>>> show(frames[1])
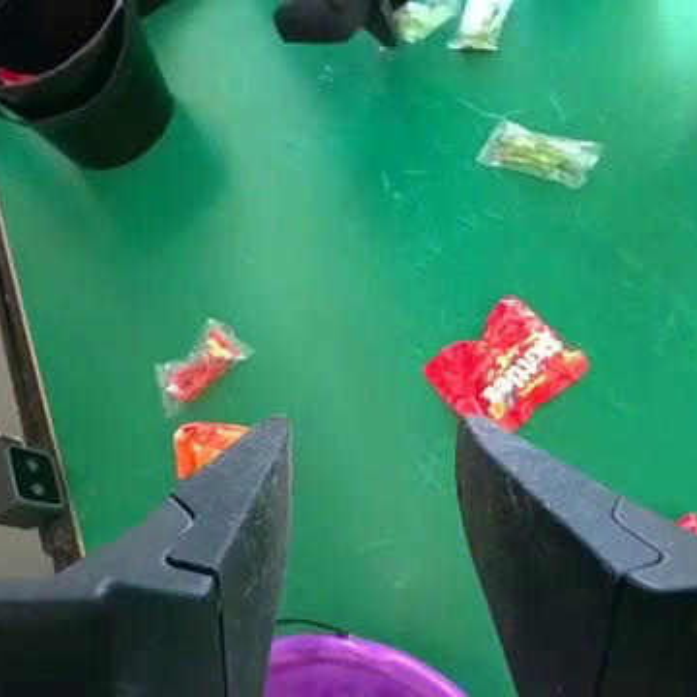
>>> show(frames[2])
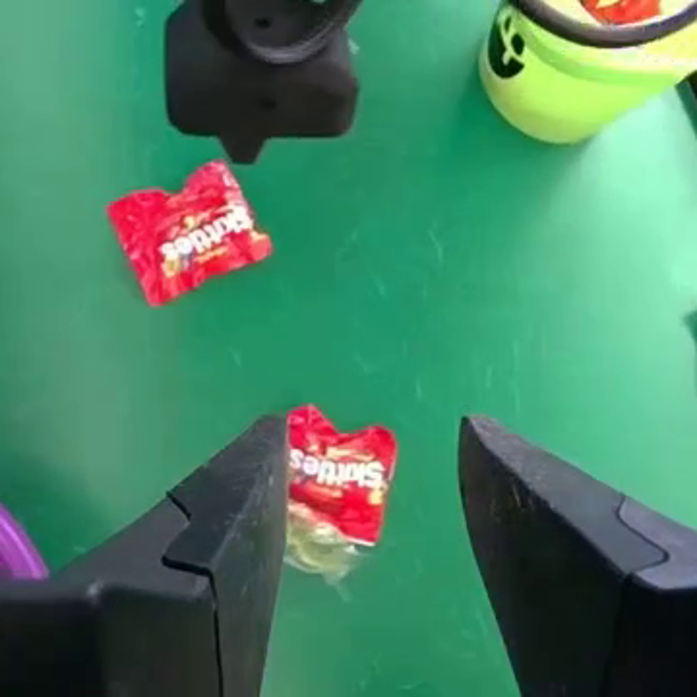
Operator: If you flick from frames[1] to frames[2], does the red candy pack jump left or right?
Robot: Left.
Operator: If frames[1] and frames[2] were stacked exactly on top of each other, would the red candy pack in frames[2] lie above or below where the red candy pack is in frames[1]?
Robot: Above.
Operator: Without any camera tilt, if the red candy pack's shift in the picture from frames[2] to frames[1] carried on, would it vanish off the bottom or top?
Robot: Bottom.
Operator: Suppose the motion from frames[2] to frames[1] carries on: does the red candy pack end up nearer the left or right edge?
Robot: Right.
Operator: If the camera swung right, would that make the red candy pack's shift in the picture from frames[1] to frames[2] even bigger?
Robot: Yes.
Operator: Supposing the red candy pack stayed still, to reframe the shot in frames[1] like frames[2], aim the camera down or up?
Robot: Down.
